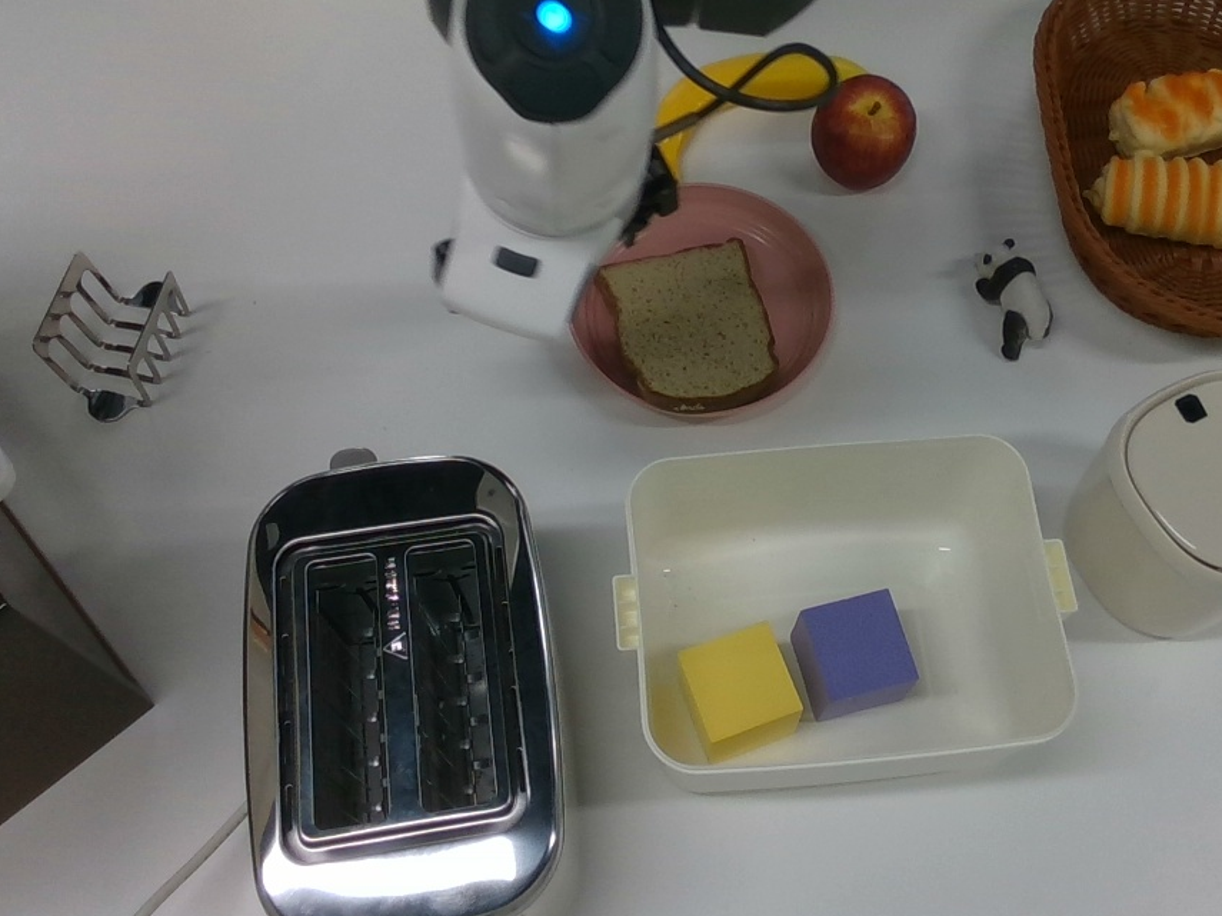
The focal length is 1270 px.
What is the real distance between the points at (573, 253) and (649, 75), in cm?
12.9
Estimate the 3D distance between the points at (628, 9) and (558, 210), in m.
0.120
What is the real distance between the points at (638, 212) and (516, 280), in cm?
18.3
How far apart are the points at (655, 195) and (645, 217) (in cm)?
4.8
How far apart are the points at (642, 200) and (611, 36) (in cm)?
29.7
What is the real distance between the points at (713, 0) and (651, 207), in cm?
23.1
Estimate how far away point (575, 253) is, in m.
0.607
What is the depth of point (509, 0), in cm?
47.1
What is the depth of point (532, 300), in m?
0.610
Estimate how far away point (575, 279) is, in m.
0.611
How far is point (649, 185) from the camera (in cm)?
73.0
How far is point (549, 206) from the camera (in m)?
0.570
